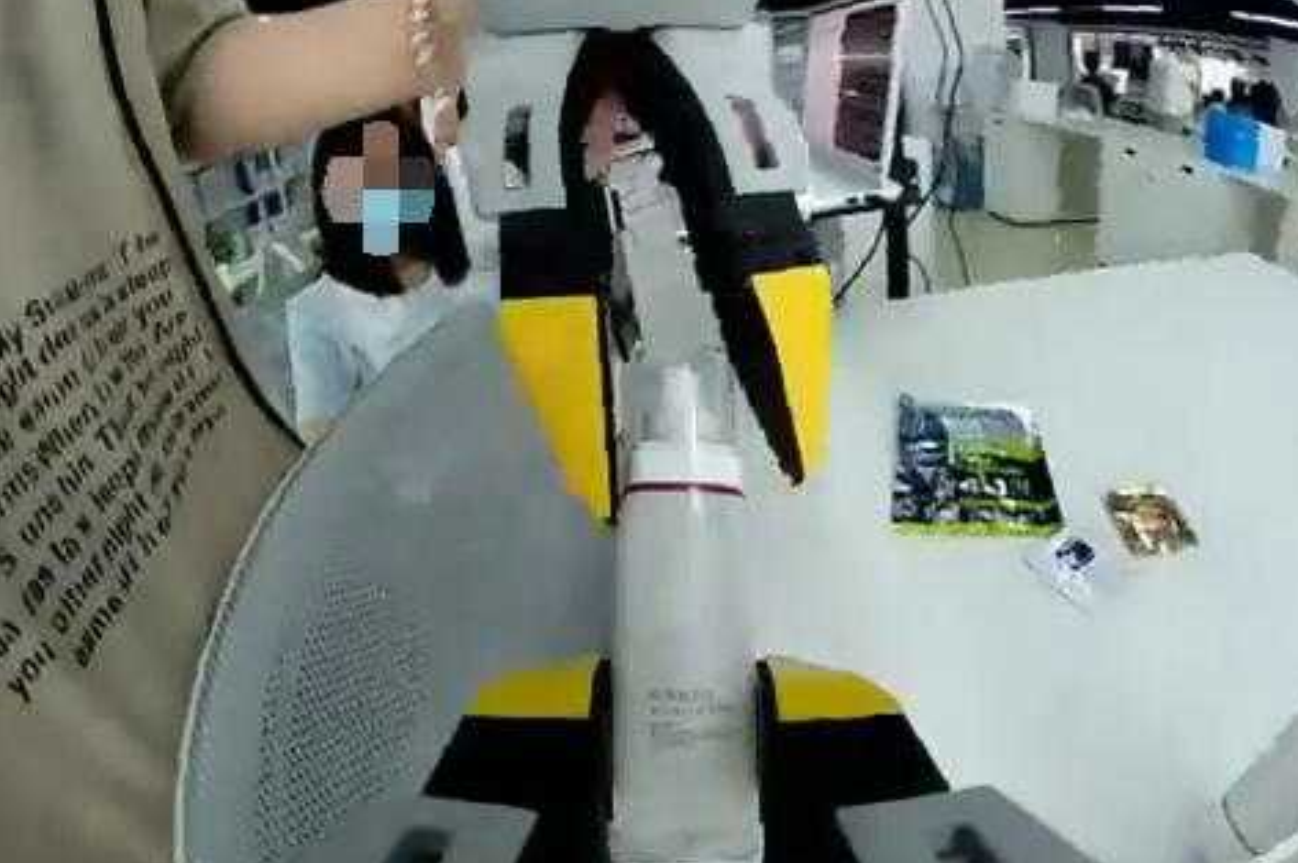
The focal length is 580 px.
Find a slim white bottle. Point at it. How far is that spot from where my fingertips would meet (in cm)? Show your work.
Where the fingertips would meet: pixel (741, 642), depth ≈ 12.8 cm
Slim white bottle: pixel (683, 669), depth ≈ 9.8 cm
Ahead = object depth - fingertip depth = 9.8 - 12.8 = -3.0 cm
Right of the fingertips ≈ -1.3 cm
Down from the fingertips ≈ -0.7 cm
Straight-line distance = sqrt(ahead^2 + right^2 + down^2) = sqrt((-3.0)^2 + (-1.3)^2 + (-0.7)^2) = 3.3 cm
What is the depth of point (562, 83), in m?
0.128
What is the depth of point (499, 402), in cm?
36.0
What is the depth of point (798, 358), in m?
0.127
